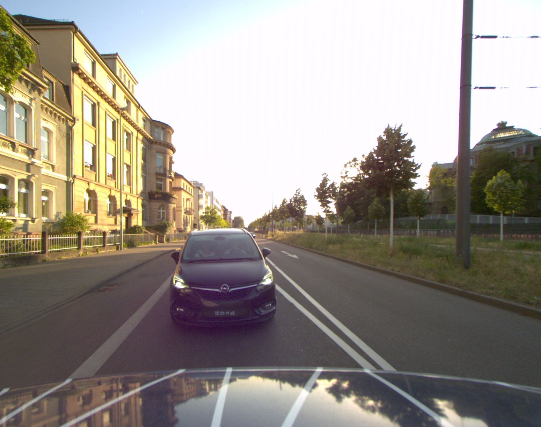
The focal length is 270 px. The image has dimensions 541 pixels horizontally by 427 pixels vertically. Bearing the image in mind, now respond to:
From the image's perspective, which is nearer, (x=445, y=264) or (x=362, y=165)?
(x=445, y=264)

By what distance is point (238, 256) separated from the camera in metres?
6.01

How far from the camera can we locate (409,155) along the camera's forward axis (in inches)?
501

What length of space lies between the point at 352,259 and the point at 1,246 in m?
14.2

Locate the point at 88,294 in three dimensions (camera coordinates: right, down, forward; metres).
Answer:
(-4.94, 2.19, 6.42)

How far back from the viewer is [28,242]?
10479 mm

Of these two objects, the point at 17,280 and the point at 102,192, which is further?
the point at 102,192

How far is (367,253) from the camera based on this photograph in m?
14.3

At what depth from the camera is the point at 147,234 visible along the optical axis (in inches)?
1013

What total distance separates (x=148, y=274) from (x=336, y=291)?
7114 millimetres

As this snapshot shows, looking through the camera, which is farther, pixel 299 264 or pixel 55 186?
pixel 55 186

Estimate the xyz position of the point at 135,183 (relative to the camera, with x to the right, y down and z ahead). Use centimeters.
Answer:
(-1576, -346, 2923)

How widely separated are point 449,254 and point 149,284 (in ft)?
36.6

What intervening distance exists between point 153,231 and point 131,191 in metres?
5.03

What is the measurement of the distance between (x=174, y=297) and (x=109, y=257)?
12.4m

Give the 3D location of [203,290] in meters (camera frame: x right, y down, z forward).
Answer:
(-1.04, 1.17, 3.88)

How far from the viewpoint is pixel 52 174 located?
15724mm

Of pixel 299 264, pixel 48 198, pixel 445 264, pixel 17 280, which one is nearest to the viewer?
pixel 17 280

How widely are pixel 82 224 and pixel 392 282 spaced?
18.8 meters

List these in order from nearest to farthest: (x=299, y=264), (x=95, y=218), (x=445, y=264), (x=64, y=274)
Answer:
1. (x=64, y=274)
2. (x=445, y=264)
3. (x=299, y=264)
4. (x=95, y=218)

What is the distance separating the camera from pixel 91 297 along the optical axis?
21.3 feet

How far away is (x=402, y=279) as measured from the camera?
8.23 meters

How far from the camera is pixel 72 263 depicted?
36.2 feet
